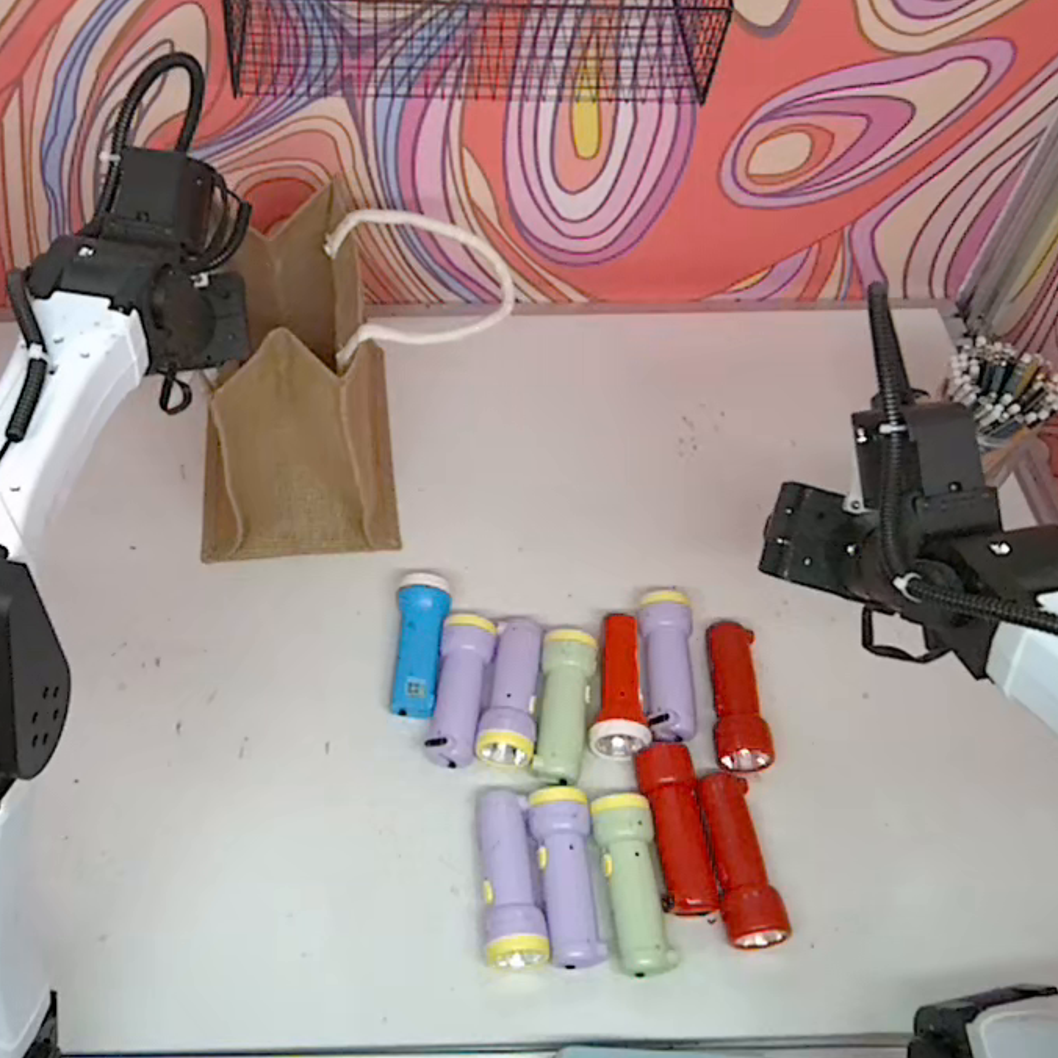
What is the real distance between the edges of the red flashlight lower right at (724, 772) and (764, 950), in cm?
12.4
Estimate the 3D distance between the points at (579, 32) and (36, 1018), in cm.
86.8
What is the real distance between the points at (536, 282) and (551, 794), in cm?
58.4
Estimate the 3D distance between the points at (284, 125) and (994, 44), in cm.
65.2
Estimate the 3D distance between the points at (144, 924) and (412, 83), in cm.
78.0
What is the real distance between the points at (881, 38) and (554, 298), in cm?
40.3
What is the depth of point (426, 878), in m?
0.858
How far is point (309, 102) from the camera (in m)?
1.080
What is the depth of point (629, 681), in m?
0.926
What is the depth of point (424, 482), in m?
1.081
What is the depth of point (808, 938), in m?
0.831
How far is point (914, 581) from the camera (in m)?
0.600
